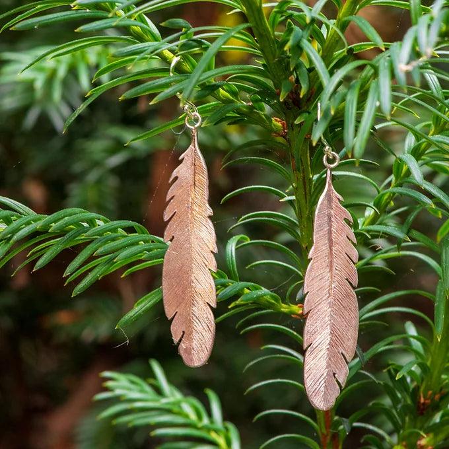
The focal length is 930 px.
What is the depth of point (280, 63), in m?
0.242
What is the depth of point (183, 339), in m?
0.240
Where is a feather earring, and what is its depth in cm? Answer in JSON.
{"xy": [189, 253], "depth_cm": 24.0}
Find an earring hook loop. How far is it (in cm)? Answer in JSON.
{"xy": [185, 103], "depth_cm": 25.4}
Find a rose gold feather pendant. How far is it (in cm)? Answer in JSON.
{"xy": [329, 300], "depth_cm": 23.3}
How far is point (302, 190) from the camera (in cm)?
26.3
